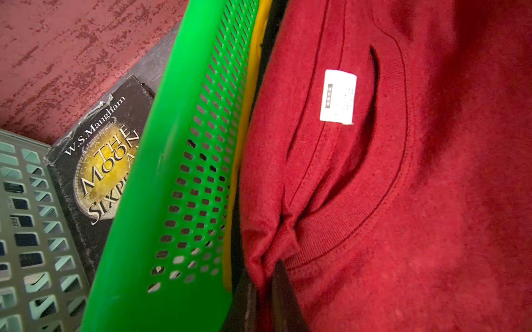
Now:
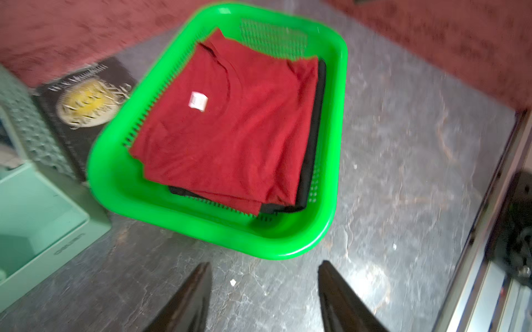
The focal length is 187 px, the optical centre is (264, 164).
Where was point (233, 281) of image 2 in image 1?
out of view
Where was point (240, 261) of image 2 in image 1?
out of view
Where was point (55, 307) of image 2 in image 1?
out of view
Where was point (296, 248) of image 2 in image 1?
out of view
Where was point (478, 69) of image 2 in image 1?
out of view
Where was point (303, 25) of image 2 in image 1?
out of view
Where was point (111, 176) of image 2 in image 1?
out of view
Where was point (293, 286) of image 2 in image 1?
out of view
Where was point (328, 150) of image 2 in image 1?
out of view
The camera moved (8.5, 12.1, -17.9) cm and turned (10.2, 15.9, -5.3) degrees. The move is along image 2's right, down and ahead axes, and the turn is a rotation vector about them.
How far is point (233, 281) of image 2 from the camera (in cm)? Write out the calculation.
Same point in image 1: out of view, so can't triangulate
Depth by eye ≈ 24.2 cm
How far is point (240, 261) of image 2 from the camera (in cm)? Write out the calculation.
Same point in image 1: out of view, so can't triangulate
Depth by eye ≈ 25.3 cm
